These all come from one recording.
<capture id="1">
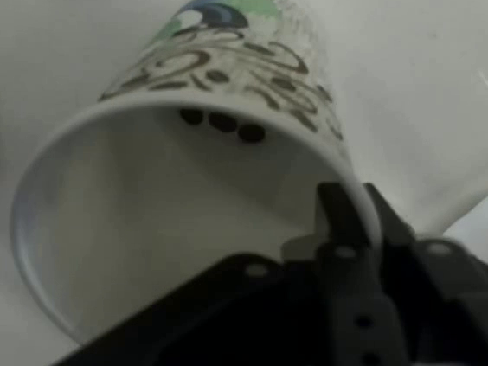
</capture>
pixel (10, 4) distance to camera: 9.0 inches.
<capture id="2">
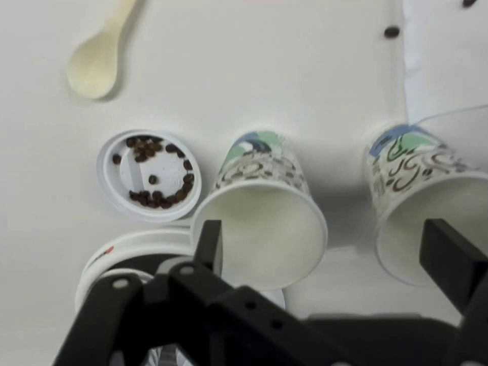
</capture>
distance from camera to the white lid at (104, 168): 13.3 inches.
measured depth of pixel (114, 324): 3.6 inches.
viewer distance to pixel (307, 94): 11.7 inches.
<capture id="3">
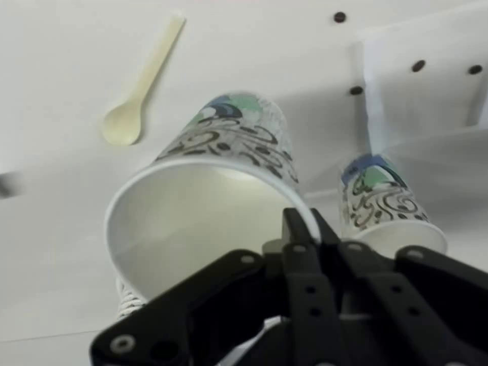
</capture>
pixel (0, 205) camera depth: 17.9 inches.
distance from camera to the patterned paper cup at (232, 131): 6.3 inches.
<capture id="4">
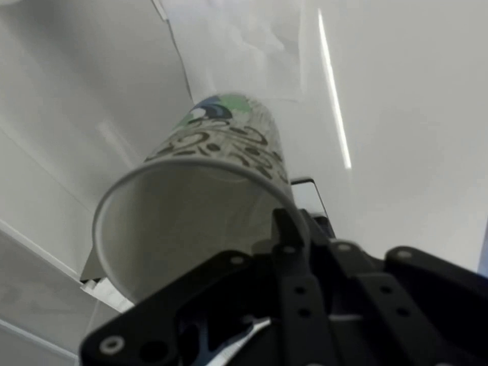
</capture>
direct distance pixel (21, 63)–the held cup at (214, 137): 14.1 inches.
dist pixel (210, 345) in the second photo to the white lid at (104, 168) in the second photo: 10.7 inches.
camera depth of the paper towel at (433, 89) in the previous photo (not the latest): 13.4 inches.
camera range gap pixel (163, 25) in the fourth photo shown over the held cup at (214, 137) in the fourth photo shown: 7.9 inches.
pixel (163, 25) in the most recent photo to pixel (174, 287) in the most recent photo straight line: 12.2 inches.
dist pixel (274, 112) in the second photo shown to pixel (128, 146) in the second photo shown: 5.1 inches.
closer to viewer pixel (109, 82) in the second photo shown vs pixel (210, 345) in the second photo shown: Pixel (210, 345) in the second photo shown.
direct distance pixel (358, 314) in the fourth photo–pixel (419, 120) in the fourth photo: 14.3 inches.
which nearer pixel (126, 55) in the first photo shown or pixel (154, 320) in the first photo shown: Pixel (154, 320) in the first photo shown.
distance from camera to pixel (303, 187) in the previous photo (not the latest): 16.6 inches.
